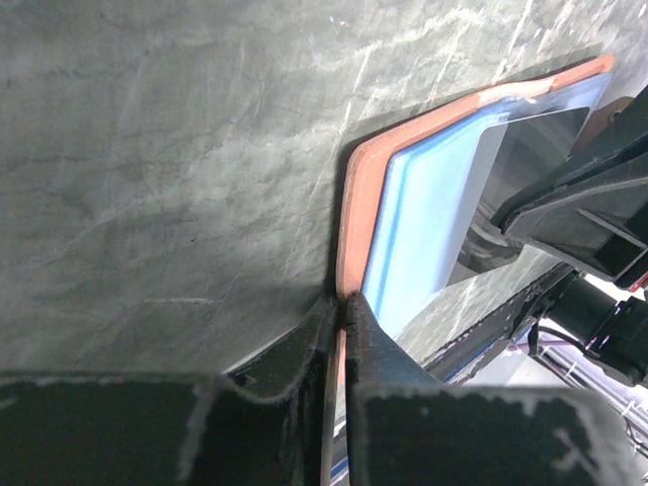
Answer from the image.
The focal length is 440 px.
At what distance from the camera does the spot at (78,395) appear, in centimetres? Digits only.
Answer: 3.5
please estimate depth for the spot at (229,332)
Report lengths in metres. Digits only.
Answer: 0.124
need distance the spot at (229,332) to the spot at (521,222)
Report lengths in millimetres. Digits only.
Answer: 132
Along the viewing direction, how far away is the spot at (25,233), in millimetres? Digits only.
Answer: 72
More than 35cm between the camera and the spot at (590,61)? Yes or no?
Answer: no
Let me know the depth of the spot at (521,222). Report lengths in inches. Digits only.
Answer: 7.2
